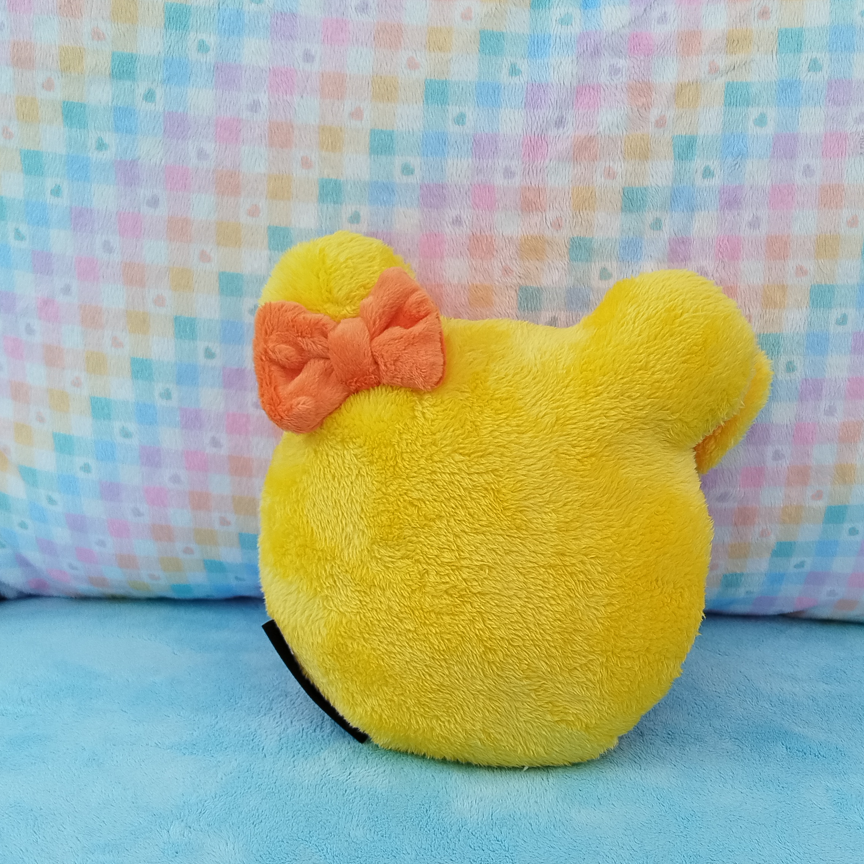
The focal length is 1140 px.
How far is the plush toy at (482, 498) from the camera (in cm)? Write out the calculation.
Edge pixels: (392, 250), (395, 750)
Real span ≈ 21.5 cm
Span in pixels = √((395 - 392)² + (750 - 250)²) = 500 px
Depth = focal length × real span / span in pixels = 1140 × 21.5 / 500 = 49.0 cm
